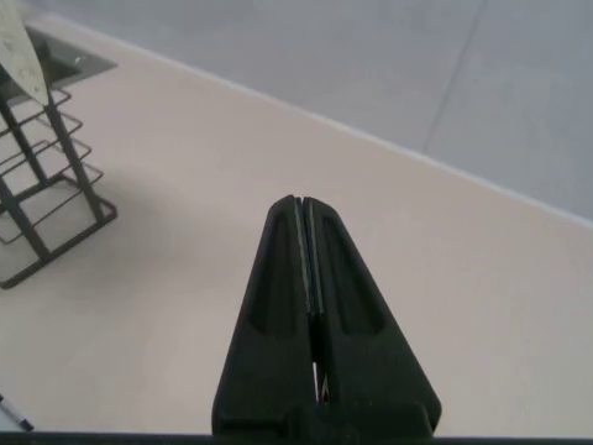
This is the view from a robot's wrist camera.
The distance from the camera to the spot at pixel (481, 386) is 35.2 cm.
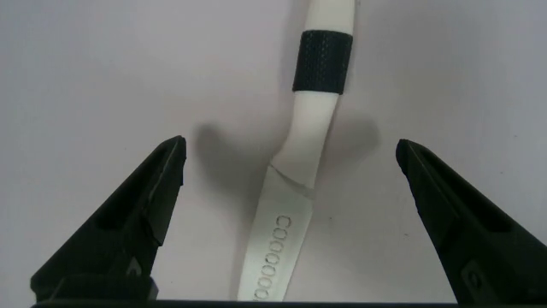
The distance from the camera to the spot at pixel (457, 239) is 8.4 cm.
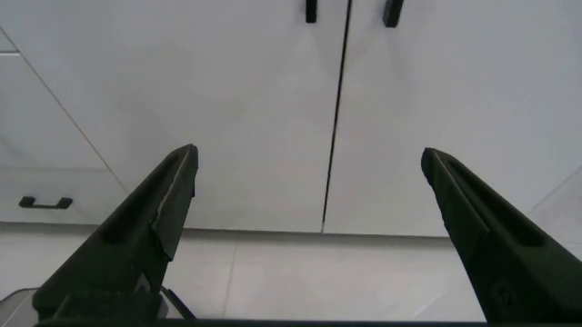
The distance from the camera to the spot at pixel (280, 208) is 58.5 cm.
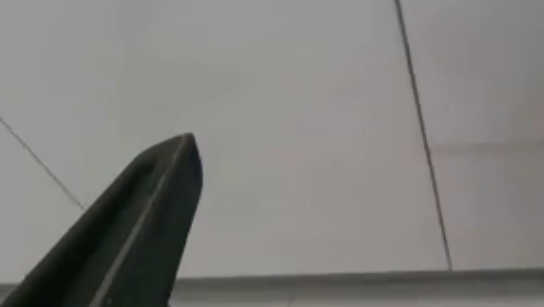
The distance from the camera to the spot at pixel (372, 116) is 50.8 cm.
